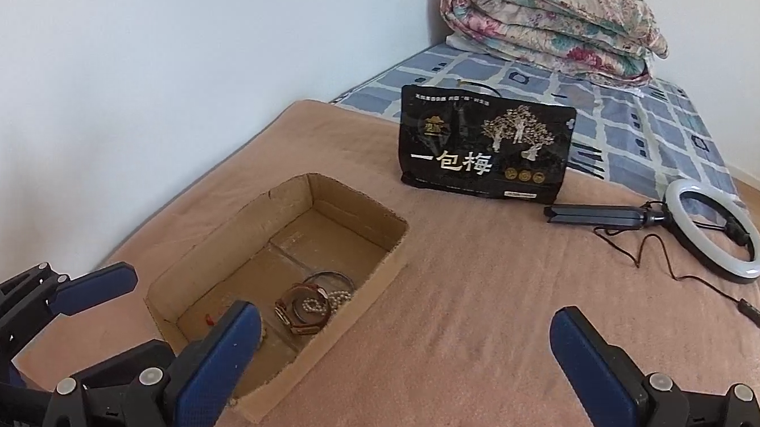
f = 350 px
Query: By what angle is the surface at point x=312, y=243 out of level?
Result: 2 deg.
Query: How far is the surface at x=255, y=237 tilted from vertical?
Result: 14 deg.
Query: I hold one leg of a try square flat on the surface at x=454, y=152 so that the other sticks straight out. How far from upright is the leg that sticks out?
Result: 73 deg.
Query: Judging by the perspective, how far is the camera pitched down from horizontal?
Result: 43 deg.
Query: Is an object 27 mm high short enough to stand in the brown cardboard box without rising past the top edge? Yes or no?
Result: Yes.
